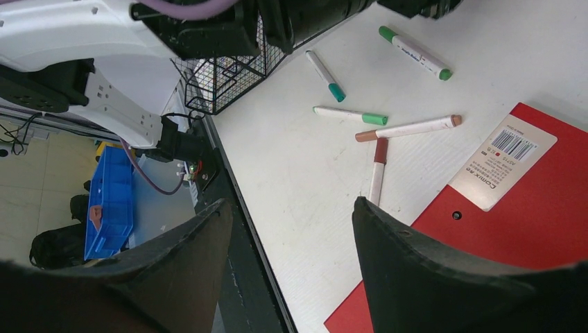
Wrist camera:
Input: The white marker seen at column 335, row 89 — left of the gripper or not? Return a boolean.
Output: False
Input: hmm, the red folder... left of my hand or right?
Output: Right
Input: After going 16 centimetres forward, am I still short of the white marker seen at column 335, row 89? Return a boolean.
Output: True
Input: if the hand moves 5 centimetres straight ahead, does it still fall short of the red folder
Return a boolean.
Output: False
